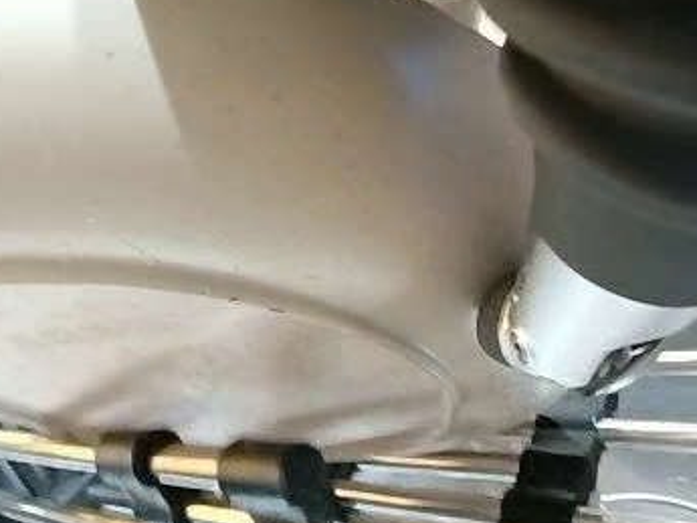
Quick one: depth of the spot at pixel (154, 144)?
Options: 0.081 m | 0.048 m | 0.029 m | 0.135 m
0.081 m

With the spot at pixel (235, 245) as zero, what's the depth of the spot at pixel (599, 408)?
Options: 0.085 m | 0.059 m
0.059 m

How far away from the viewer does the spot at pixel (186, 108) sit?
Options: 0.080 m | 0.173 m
0.080 m

